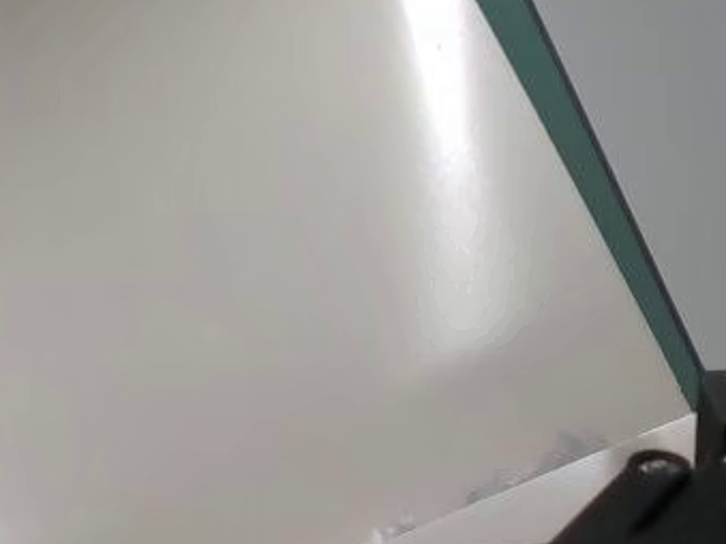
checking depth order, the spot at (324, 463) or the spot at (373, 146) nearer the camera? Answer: the spot at (324, 463)
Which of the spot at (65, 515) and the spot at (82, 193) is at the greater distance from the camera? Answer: the spot at (82, 193)
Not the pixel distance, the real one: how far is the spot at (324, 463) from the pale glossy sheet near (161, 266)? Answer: ~0.32 m
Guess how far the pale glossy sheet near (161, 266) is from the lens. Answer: ~1.49 m
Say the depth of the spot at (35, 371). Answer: ~1.45 m
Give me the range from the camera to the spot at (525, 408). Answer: ~1.31 m
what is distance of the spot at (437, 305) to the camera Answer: ~1.39 m
